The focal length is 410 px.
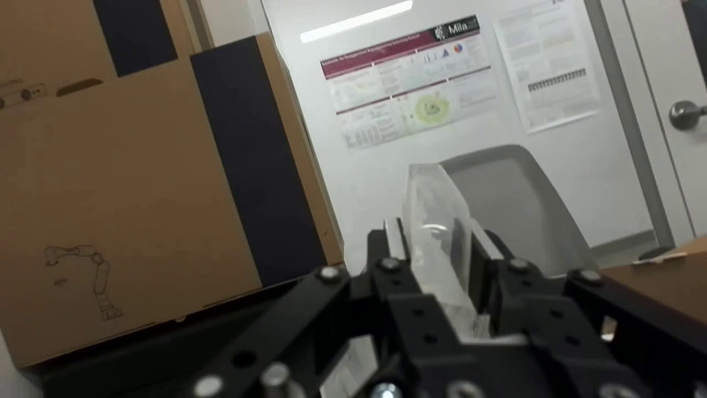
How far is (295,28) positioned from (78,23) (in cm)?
155.3

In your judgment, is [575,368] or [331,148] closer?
[575,368]

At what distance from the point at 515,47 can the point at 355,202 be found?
123.5 cm

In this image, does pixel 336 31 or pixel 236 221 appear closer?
pixel 236 221

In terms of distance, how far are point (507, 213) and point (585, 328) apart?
45.14 inches

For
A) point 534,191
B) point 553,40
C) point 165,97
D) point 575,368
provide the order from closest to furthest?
point 575,368 < point 165,97 < point 534,191 < point 553,40

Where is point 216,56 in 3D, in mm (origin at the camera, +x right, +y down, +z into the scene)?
(-258, -270, 767)

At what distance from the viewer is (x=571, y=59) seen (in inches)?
87.56

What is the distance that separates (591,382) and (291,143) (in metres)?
0.73

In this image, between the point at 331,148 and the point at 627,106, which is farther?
the point at 331,148

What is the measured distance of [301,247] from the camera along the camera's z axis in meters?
0.78

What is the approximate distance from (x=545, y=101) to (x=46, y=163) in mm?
2277

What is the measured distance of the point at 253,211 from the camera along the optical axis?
2.534ft

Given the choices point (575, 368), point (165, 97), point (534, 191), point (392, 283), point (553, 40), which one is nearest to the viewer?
point (575, 368)

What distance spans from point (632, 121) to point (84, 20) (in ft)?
4.75

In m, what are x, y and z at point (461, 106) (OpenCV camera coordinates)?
(0.614, -0.521, 2.291)

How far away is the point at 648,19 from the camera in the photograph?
1.22 m

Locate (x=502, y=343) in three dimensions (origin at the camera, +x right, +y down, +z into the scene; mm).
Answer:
(36, 34, 96)

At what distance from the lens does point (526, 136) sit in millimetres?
2272

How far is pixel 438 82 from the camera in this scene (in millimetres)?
2288

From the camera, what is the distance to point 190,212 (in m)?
0.77

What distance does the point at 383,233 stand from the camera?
6.19 inches

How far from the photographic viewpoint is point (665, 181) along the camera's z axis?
3.958 ft
